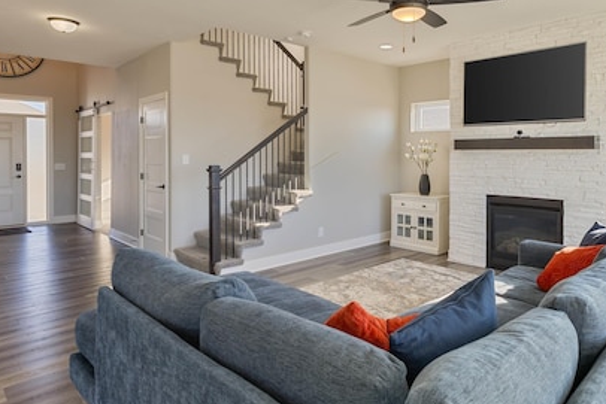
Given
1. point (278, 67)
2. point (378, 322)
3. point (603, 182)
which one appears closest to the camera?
point (378, 322)

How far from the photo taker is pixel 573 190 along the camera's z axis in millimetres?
4130

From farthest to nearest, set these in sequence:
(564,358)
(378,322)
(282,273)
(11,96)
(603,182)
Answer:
1. (11,96)
2. (282,273)
3. (603,182)
4. (378,322)
5. (564,358)

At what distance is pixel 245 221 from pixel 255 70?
2229 millimetres

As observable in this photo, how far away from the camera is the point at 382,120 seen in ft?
21.6

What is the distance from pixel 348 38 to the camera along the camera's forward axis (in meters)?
5.06

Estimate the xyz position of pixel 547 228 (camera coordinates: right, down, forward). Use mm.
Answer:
(2635, 294, 4422)

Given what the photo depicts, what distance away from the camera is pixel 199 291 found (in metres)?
1.75

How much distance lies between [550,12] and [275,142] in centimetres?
408

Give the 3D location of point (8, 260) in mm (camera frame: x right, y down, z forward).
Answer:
(-3624, 684, 6159)

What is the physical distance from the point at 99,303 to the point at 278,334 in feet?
4.08

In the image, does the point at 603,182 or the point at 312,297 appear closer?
the point at 312,297

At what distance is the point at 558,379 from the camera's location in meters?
1.19

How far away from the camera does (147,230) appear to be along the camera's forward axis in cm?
639

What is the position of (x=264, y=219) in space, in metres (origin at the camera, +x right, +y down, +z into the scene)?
(-0.45, 0.21, 5.66)

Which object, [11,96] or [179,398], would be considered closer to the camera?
[179,398]

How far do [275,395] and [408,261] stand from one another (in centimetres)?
433

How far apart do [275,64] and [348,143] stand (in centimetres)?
170

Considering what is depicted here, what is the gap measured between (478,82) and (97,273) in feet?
16.0

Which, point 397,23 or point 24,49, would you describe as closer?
point 397,23

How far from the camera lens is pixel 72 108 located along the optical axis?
9.19 m

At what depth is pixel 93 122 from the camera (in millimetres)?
8371

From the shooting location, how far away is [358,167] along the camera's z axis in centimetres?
634
